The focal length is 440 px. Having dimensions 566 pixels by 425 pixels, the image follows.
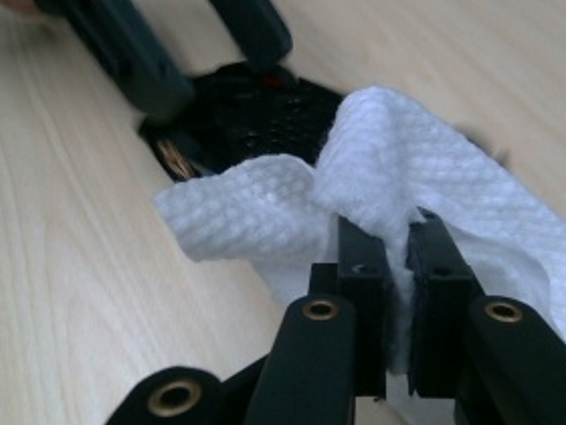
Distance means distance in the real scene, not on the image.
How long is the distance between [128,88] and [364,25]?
0.157 meters

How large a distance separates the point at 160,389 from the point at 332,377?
0.022 metres

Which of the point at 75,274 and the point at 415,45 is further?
the point at 415,45

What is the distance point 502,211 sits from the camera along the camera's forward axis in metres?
0.114

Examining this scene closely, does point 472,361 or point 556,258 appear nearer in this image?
point 472,361

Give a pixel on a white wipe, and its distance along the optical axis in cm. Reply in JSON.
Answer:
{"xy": [478, 215], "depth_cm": 11.4}

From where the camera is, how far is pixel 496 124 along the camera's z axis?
204 millimetres

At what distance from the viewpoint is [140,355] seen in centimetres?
15.9

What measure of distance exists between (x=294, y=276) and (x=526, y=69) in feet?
0.641

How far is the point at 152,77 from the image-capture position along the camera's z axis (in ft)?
0.467

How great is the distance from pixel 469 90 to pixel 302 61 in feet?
0.297

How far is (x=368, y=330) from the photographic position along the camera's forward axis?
0.074 meters

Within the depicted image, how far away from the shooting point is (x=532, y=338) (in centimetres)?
5.8

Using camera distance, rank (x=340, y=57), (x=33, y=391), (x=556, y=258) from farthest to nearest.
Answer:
1. (x=340, y=57)
2. (x=33, y=391)
3. (x=556, y=258)

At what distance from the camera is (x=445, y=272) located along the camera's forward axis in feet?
0.240

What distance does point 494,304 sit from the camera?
0.067m

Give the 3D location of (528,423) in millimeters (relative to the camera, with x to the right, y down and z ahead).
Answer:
(28, 24, 46)

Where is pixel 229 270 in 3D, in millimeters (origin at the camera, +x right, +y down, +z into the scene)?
(-20, 22, 174)
